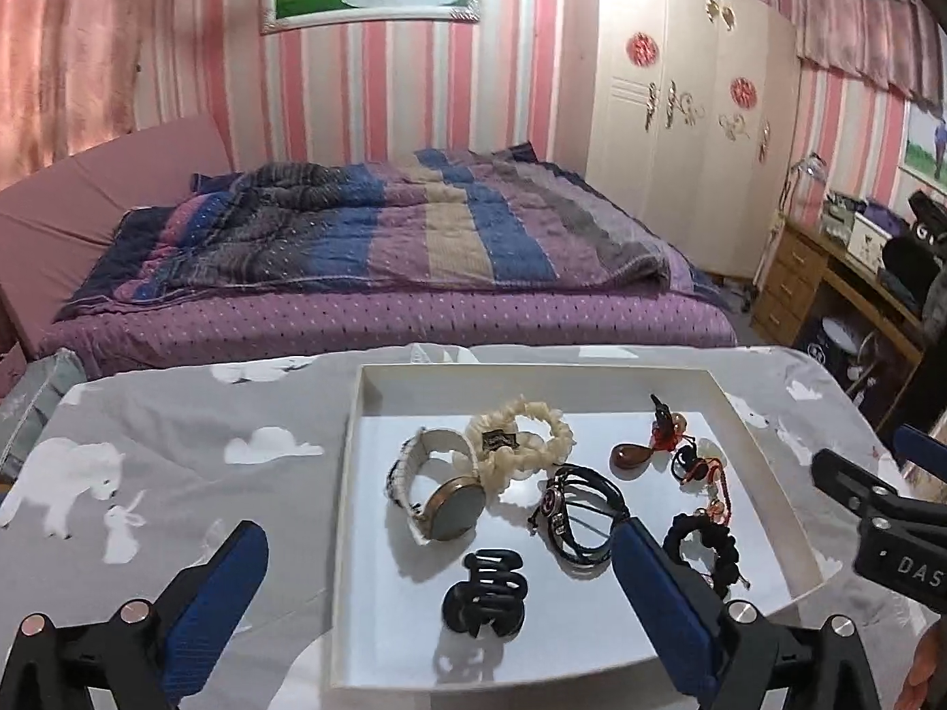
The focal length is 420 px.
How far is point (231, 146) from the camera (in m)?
2.194
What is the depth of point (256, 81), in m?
1.904
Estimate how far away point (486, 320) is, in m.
0.994
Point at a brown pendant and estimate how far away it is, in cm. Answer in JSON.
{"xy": [628, 456], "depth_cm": 30.1}
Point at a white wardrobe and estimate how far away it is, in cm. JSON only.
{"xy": [688, 167], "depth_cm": 189.7}
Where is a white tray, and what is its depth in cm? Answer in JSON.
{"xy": [389, 640], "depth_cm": 20.9}
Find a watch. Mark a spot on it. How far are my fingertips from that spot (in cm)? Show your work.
Where the fingertips would meet: at (436, 516), depth ≈ 13.1 cm
Watch: at (454, 508), depth ≈ 24.2 cm
Forward = object depth - fingertip depth = 24.2 - 13.1 = 11.1 cm
Right of the fingertips ≈ 1.0 cm
Down from the fingertips ≈ 2.5 cm
Total distance = √(forward² + right² + down²) = √(11.1² + 1.0² + 2.5²) = 11.4 cm
